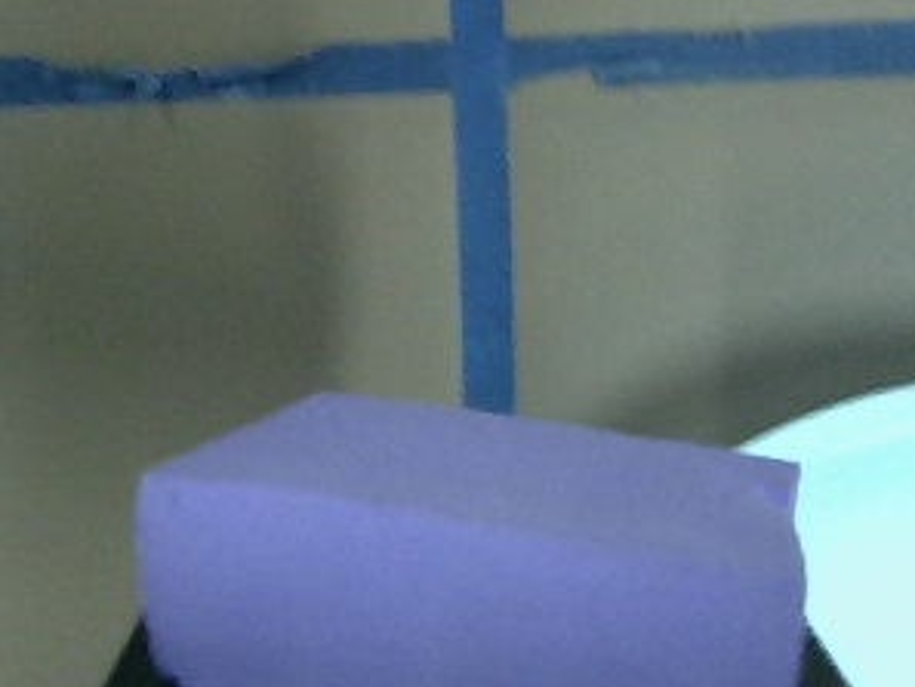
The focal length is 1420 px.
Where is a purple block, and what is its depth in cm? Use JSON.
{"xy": [472, 648], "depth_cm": 13.4}
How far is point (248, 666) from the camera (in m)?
0.137
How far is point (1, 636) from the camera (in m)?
0.284
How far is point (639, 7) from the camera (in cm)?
27.3
